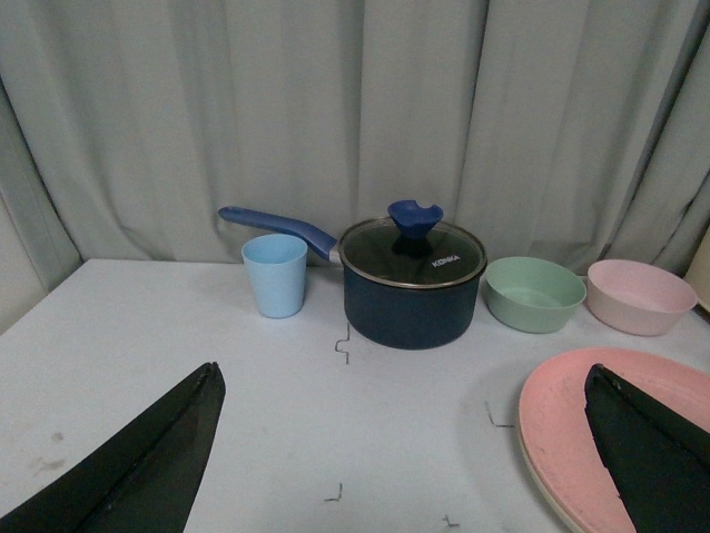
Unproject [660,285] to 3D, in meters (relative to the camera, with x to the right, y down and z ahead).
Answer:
(0.405, 0.025, 0.583)

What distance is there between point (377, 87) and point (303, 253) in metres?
0.20

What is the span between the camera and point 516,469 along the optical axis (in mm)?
369

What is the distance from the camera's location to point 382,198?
57.0 centimetres

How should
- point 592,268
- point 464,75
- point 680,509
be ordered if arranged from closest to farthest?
point 680,509 → point 464,75 → point 592,268

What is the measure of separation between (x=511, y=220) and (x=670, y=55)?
23.7 cm

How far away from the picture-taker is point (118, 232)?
2.043ft

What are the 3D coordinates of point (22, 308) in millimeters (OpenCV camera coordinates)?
(-423, 54, 559)

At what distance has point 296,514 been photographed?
333 millimetres

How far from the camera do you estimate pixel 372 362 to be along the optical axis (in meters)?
0.49

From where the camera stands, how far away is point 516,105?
0.49 meters

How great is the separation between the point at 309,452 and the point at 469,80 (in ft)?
1.36

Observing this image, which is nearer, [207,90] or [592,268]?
[207,90]

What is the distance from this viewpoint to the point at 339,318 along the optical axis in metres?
0.55

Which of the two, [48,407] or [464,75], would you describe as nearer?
[48,407]

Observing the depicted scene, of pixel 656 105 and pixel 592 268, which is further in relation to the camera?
pixel 592 268

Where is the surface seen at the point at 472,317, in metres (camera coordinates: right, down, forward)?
(0.143, 0.062, 0.539)

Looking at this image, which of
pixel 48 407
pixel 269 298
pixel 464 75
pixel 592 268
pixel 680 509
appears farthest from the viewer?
pixel 592 268

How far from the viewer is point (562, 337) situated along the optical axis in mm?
528

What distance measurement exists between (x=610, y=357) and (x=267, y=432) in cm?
34.6

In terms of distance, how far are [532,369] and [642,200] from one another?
10.76 inches

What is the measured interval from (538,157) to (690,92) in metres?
0.17

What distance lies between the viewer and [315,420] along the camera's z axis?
41.1cm
